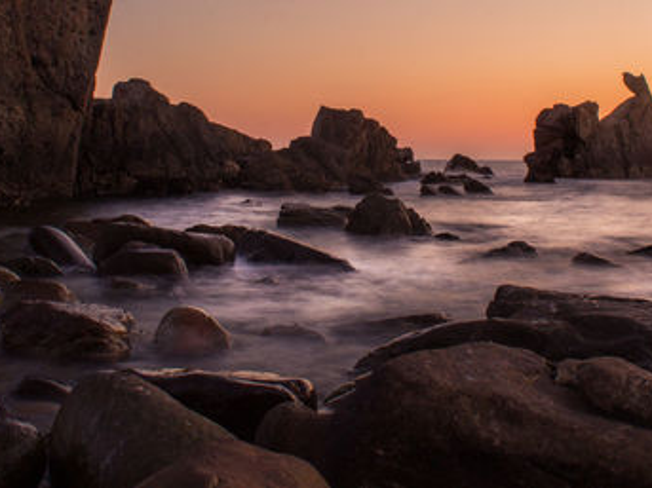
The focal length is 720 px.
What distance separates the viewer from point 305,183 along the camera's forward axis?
3212 centimetres

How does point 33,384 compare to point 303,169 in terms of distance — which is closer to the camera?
point 33,384

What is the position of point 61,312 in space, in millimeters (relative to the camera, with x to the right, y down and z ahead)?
(-1535, 399, 4289)

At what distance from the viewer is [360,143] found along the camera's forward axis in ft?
146

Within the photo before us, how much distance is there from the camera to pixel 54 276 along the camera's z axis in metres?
7.35

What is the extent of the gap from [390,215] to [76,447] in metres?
10.2

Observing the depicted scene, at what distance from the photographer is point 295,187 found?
32.1 meters

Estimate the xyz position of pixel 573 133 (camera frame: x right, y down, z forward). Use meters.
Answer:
(17.83, -7.95, 51.14)

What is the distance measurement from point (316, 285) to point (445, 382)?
503 cm

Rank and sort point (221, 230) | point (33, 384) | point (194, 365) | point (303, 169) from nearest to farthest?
point (33, 384), point (194, 365), point (221, 230), point (303, 169)

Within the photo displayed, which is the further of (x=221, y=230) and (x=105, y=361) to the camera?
(x=221, y=230)

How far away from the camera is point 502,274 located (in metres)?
8.19

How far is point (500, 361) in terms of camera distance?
7.73 feet

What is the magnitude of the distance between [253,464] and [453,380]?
2.22 feet

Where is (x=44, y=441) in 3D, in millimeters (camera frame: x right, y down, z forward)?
(-945, 666, 2482)

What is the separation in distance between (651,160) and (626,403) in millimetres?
59492

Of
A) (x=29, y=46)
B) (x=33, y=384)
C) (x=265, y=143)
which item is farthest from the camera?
(x=265, y=143)

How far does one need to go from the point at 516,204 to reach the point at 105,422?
74.7 ft

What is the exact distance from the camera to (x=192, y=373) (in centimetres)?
293

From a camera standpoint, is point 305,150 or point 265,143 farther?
point 265,143

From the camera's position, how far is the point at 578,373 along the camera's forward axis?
7.35ft

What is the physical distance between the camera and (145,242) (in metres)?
8.09

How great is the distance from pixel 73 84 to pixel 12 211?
4.07m
